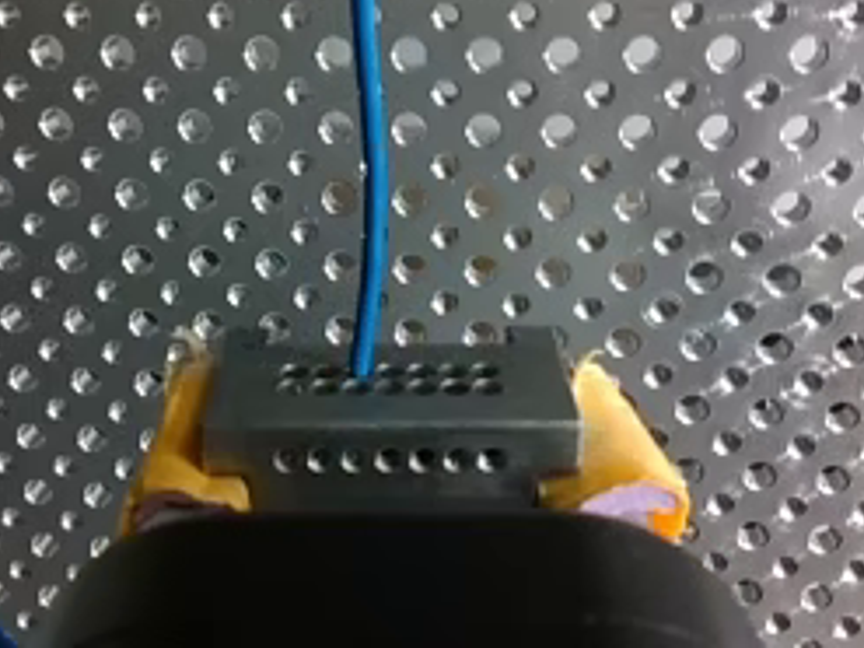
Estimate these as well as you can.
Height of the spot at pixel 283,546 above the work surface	8.3 inches
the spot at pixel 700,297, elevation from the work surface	0.0 inches
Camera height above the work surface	11.0 inches
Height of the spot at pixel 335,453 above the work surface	7.0 inches
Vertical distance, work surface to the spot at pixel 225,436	7.0 inches
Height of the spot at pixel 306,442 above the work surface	7.0 inches
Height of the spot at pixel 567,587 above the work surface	8.4 inches
